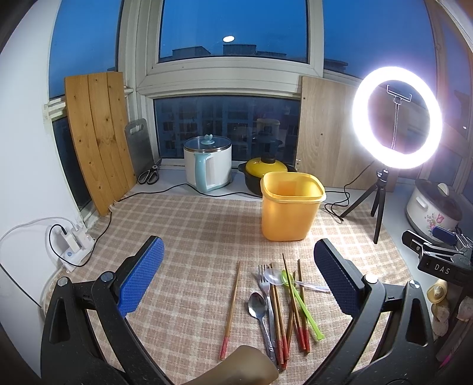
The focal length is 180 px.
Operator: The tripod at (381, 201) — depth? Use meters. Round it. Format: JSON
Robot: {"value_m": 0.39}
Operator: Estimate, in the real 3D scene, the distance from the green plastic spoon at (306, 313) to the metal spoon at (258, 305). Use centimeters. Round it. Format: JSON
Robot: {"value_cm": 9}
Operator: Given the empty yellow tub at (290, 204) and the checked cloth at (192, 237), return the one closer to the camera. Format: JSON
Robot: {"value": "empty yellow tub"}
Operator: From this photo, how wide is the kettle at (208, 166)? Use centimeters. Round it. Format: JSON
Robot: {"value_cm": 16}
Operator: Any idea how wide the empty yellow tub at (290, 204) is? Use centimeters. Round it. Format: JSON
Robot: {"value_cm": 13}
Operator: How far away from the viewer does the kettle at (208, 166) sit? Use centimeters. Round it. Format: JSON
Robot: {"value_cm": 57}
